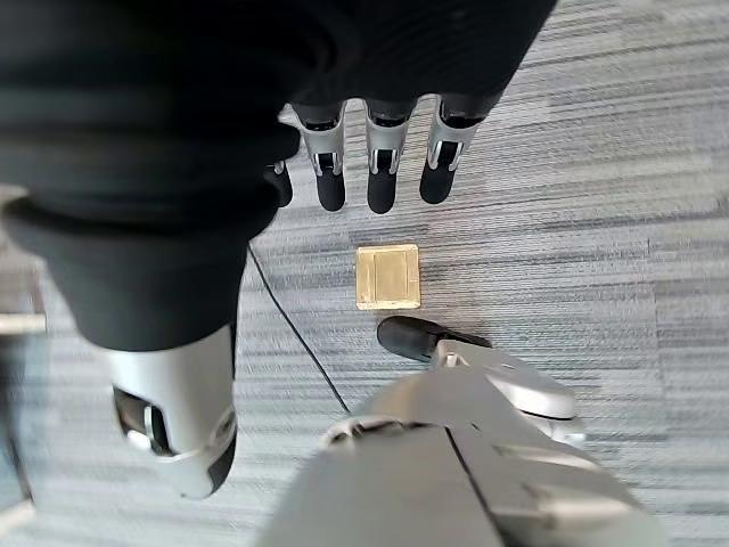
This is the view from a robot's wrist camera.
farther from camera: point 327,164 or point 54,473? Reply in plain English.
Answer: Farther: point 54,473
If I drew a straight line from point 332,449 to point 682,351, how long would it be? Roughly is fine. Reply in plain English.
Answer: Close to 26 in.
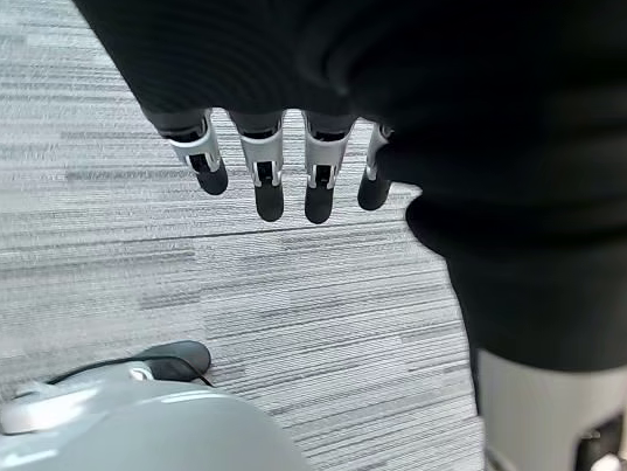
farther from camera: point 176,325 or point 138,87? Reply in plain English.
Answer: Farther: point 176,325
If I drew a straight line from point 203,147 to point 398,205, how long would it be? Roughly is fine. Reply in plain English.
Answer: Close to 22 in.
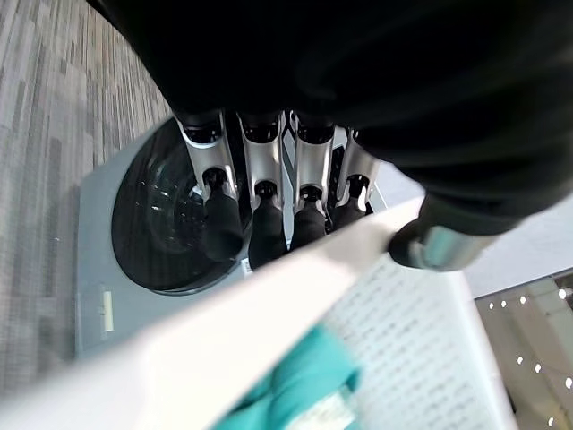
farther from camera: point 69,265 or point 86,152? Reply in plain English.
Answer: Farther: point 86,152
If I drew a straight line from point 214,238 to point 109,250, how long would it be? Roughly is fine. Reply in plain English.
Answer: Close to 24 in.
